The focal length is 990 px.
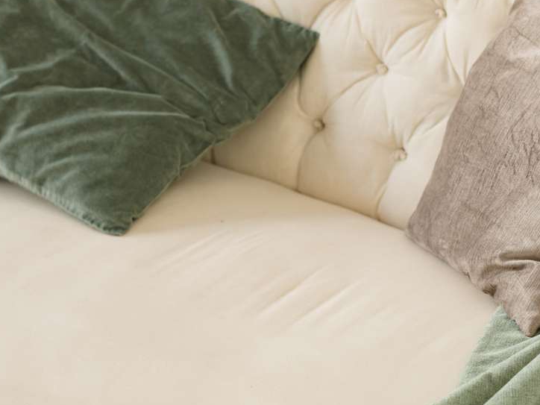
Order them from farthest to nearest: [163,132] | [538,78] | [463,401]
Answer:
[163,132] → [538,78] → [463,401]

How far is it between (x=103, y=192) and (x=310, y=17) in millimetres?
497

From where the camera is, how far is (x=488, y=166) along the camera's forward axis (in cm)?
137

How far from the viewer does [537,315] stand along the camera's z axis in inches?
49.6

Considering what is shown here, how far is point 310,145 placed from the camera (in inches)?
68.9

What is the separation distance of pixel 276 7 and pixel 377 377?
80 centimetres

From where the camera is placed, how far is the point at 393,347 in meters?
1.26

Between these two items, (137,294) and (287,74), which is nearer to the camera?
(137,294)

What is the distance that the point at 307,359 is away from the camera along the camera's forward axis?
1.24m

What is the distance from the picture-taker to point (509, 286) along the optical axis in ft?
4.29

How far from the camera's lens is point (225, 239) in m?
1.52

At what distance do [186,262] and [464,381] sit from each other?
18.2 inches

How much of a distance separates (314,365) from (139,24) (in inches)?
29.9

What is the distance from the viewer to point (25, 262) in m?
1.43

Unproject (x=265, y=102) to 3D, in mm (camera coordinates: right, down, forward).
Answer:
(-8, -171, 1695)

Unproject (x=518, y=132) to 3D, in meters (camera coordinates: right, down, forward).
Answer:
(0.34, -0.10, 1.35)

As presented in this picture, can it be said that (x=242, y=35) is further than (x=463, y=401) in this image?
Yes

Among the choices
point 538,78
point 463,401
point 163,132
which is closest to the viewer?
point 463,401

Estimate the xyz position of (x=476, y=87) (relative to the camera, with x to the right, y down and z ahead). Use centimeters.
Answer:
(30, -17, 143)

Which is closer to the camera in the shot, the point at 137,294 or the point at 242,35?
the point at 137,294

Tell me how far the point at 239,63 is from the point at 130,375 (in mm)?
647

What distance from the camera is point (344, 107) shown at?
1.69 meters

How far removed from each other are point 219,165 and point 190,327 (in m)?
0.60
